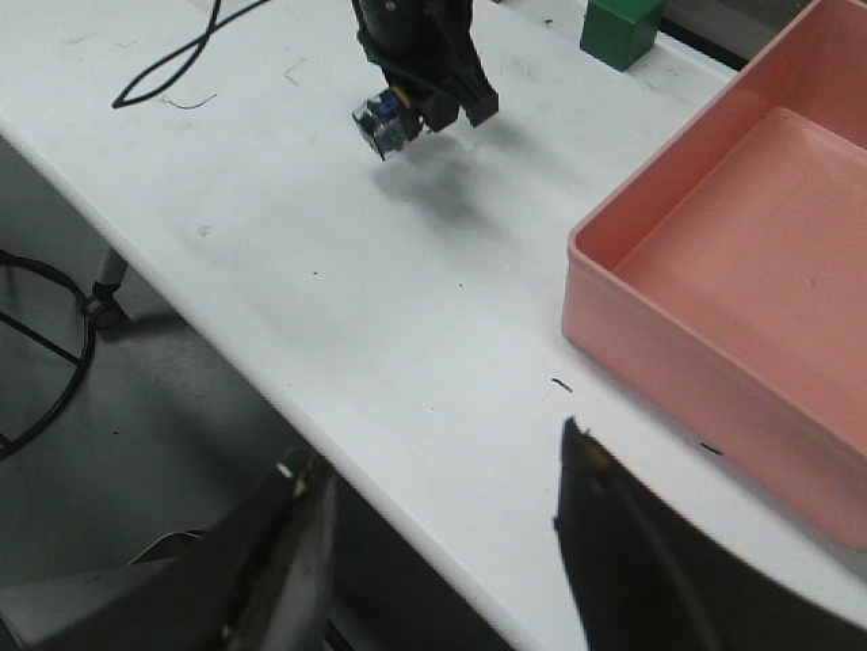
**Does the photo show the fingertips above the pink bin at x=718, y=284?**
no

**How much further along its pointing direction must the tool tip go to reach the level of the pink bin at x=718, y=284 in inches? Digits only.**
13.8

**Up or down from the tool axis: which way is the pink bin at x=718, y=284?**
down

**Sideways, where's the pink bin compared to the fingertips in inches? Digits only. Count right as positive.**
7.8

